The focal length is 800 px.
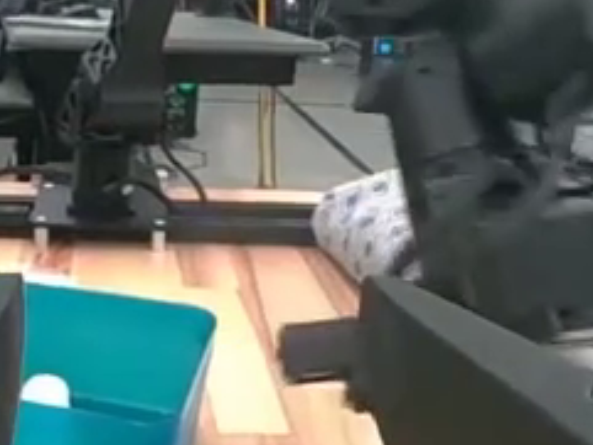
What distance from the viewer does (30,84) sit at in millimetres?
1049

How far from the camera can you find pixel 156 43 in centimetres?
65.6

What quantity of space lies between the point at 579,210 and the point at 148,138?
494 mm

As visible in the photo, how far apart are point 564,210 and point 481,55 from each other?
69mm

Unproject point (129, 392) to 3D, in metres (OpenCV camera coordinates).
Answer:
(-0.098, 0.099, 0.463)

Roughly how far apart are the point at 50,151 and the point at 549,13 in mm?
838

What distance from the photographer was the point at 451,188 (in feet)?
1.05

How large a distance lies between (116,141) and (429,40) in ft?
1.42

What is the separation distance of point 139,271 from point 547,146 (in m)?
0.42

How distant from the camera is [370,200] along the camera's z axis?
70.1 centimetres

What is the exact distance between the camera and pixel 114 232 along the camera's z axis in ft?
2.33

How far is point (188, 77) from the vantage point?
3.630 feet

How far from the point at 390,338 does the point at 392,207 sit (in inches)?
22.34

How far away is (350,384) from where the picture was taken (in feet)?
1.06

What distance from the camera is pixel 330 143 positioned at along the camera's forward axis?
15.382 feet

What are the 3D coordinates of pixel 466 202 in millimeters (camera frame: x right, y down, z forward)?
(60, -8, 312)

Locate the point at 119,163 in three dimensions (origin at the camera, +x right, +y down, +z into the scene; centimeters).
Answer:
(-16.3, -5.4, 72.0)

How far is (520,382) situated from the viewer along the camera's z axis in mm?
81
